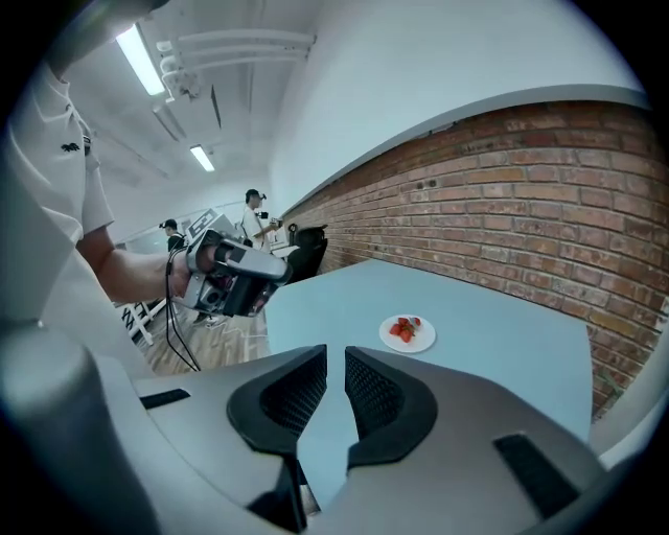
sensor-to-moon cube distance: Not in the image.
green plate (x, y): Not in view.
less depth (pixel column 217, row 281 vs the plate): Pixel column 217, row 281.
